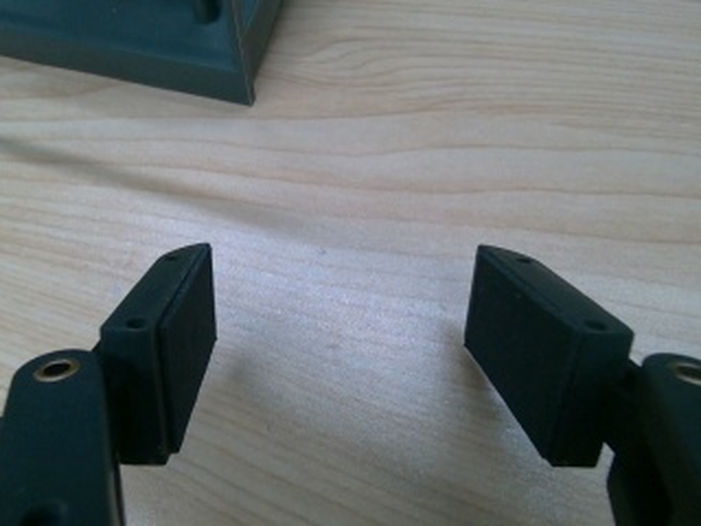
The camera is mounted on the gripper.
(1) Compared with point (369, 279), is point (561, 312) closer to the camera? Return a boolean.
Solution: true
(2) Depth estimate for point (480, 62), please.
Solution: About 0.16 metres.
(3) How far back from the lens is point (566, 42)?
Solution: Estimated at 0.17 metres.
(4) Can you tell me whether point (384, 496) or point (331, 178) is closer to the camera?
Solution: Pretty sure it's point (384, 496).
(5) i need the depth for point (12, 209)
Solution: Looks like 0.13 metres.
